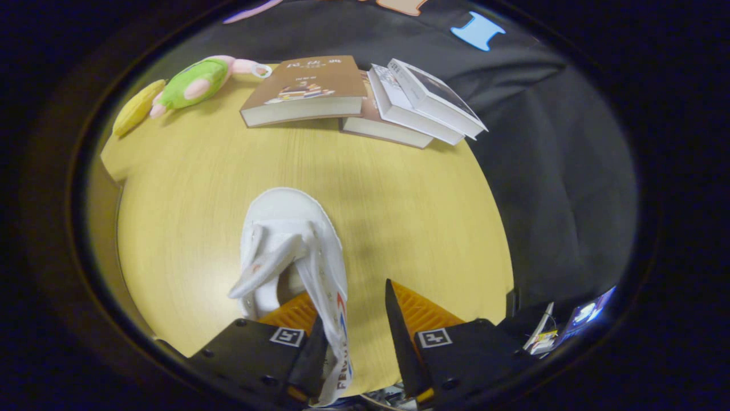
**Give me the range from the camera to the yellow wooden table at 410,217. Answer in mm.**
That's 257 mm.

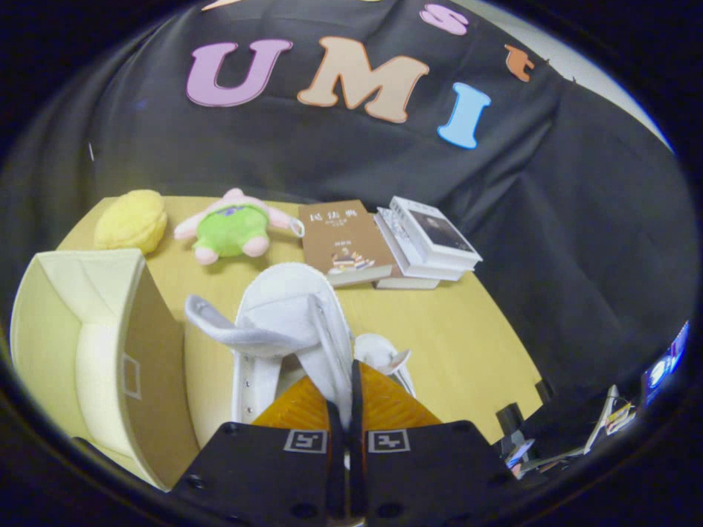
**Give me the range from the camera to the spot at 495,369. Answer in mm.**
That's 406 mm.

